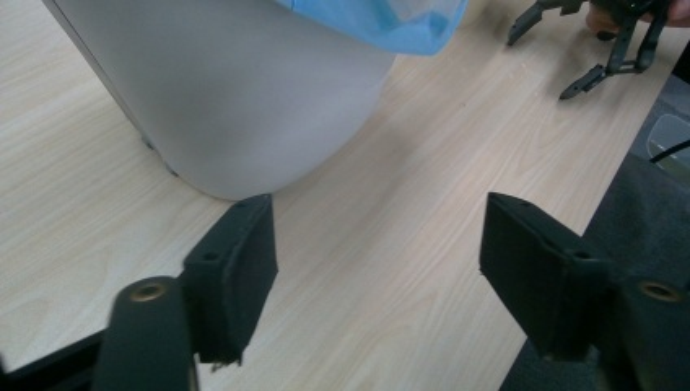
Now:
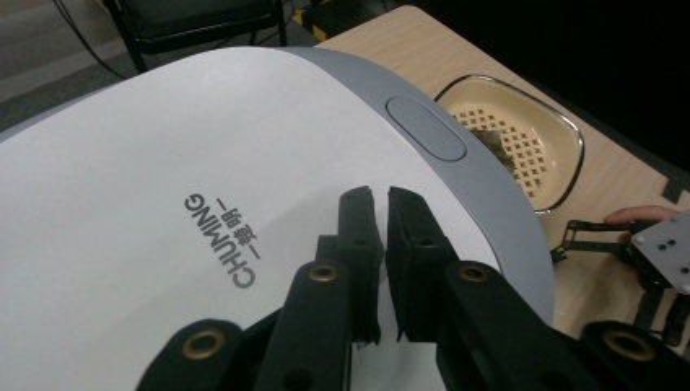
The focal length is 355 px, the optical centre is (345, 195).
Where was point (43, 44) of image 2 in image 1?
out of view
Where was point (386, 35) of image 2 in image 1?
out of view
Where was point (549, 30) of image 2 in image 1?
out of view
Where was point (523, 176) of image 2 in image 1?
out of view
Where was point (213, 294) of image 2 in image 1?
out of view
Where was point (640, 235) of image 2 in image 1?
out of view
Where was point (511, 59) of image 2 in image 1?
out of view
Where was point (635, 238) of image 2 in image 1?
out of view
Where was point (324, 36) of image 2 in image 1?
out of view
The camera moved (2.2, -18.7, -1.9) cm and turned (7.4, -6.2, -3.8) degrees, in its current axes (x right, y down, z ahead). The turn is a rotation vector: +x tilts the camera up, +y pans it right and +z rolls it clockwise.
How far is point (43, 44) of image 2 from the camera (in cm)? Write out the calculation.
Same point in image 1: out of view, so can't triangulate
Depth ~ 128.0 cm
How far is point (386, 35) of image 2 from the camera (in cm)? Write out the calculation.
Same point in image 1: out of view, so can't triangulate
Depth ~ 59.0 cm
